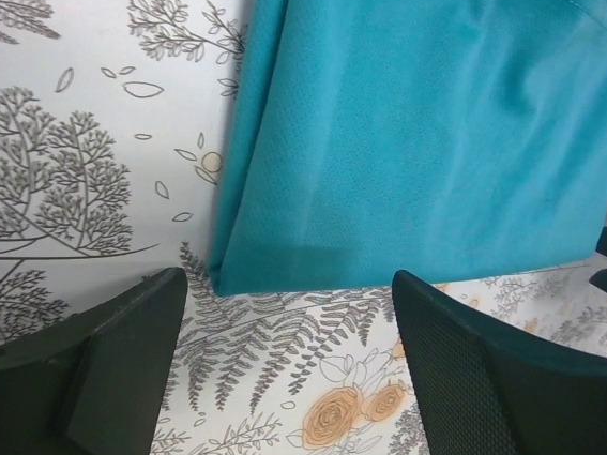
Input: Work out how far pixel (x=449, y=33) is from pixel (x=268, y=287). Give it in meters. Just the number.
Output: 0.122
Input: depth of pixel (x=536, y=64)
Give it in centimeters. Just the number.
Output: 19.3
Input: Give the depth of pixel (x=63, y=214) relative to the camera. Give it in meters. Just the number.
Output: 0.123
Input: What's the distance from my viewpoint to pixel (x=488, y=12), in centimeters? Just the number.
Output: 17.0
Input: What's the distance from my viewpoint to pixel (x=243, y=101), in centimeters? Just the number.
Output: 13.4
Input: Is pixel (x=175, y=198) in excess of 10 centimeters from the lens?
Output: Yes
